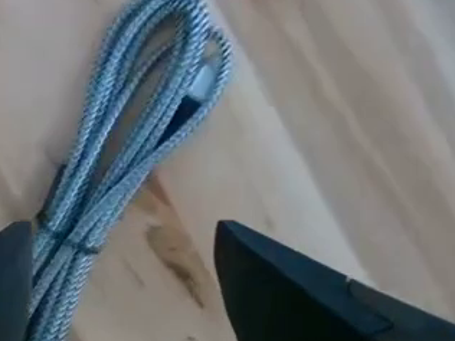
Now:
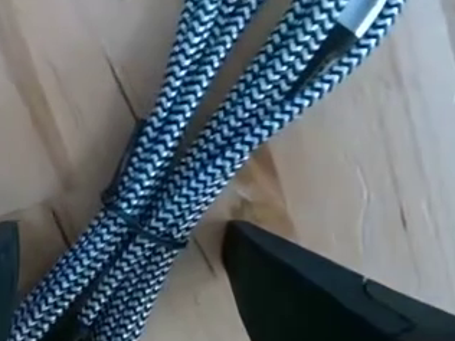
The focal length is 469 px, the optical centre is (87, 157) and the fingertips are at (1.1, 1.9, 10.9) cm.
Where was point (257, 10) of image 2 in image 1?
[135, 90]
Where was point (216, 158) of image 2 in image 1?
[116, 184]
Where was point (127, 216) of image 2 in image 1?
[53, 232]
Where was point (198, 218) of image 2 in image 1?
[105, 232]
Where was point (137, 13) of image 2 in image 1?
[57, 101]
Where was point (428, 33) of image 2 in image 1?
[252, 96]
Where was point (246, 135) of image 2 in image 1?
[135, 166]
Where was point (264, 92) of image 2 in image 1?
[144, 137]
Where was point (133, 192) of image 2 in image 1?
[56, 214]
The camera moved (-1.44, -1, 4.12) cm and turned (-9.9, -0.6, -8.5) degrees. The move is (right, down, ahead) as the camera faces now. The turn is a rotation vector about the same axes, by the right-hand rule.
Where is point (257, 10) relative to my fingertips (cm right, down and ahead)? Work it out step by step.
Match in image 1: (135, 90)
Lens distortion: small
Corrected for the turn = (135, 90) rotated by (9.9, 0.6, 8.5) degrees = (158, 13)
Disparity in x = 158 - 257 = -99 px
Pixels from centre = 158 - 87 = 71 px
Depth = (focal length × move right - pixels from centre × move ahead) / disparity = (469 × (-1.44) - 71 × 4.12) / (-99) = (-675.36 - 292.52) / (-99) = -967.88 / (-99) = 9.8 cm
Right of the camera = (x - centre x) × depth / focal length = (257 - 87) × 9.8 / 469 = 3.6 cm
Down from the camera = (y - centre y) × depth / focal length = (10 - 157) × 9.8 / 469 = -3.1 cm
From the fingertips = (right, down, depth) - fingertips = (3.6, -3.1, 9.8) - (1.1, 1.9, 10.9) = (2.5, -5.0, -1.1) cm
Would the fingertips close on that exact spot? no
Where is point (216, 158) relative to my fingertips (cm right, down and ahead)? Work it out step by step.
Match in image 1: (116, 184)
Lens distortion: small
Corrected for the turn = (116, 184) rotated by (9.9, 0.6, 8.5) degrees = (123, 107)
Disparity in x = 123 - 216 = -93 px
Pixels from centre = 123 - 87 = 36 px
Depth = (focal length × move right - pixels from centre × move ahead) / disparity = (469 × (-1.44) - 36 × 4.12) / (-93) = (-675.36 - 148.32) / (-93) = -823.68 / (-93) = 8.9 cm
Right of the camera = (x - centre x) × depth / focal length = (216 - 87) × 8.9 / 469 = 2.4 cm
Down from the camera = (y - centre y) × depth / focal length = (158 - 157) × 8.9 / 469 = 0.0 cm
From the fingertips = (right, down, depth) - fingertips = (2.4, 0.0, 8.9) - (1.1, 1.9, 10.9) = (1.3, -1.9, -2.0) cm
Would the fingertips close on that exact spot? no
